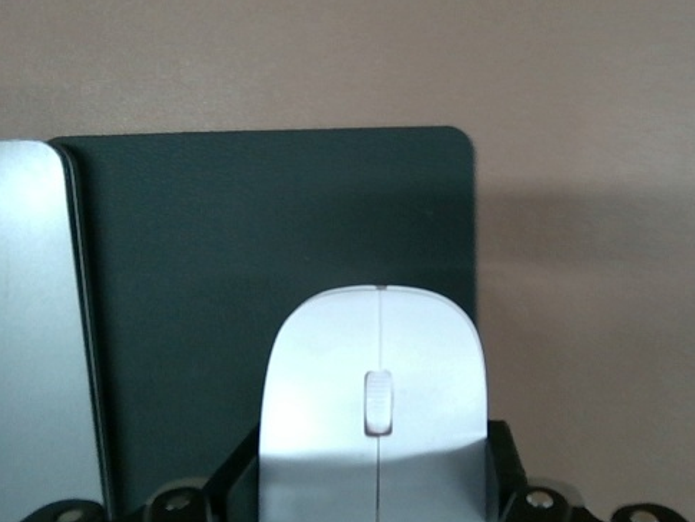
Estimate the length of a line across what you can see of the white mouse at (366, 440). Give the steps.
Physical span ≈ 5.5 cm
Opposite edges: (260, 440), (485, 440)
Span in pixels = 485 - 260 = 225 px
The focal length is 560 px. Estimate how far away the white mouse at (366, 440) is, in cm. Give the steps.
Distance from the camera = focal length · physical span / span in pixels = 560 · 5.5 / 225 = 13.7 cm
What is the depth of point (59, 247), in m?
0.19
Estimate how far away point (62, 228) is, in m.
0.19
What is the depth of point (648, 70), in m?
0.22
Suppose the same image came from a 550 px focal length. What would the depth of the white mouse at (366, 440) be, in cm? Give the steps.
Distance from the camera = focal length · physical span / span in pixels = 550 · 5.5 / 225 = 13.4 cm
